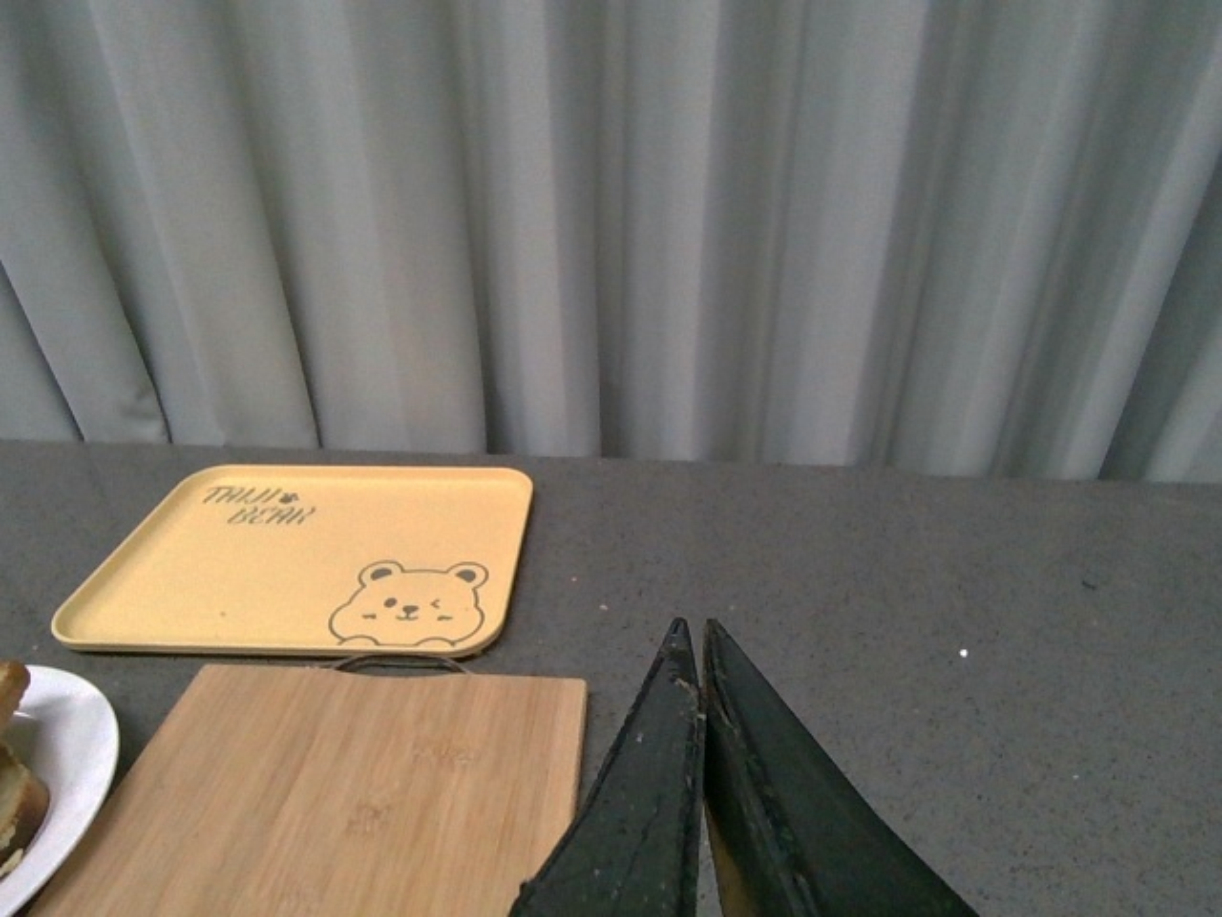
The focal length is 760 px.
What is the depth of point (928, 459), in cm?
71.7
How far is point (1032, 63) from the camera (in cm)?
54.0
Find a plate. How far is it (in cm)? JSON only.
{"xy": [62, 730], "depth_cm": 41.3}
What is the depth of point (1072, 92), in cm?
53.5
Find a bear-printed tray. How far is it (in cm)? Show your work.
Location: (260, 558)
Opposite edges: (108, 558), (517, 562)
Size in pixels = sqrt((517 - 108)^2 + (562 - 558)^2) = 409 px
Real size: about 30.7 cm
Depth = focal length * real size / size in pixels = 760 * 30.7 / 409 = 57.0 cm
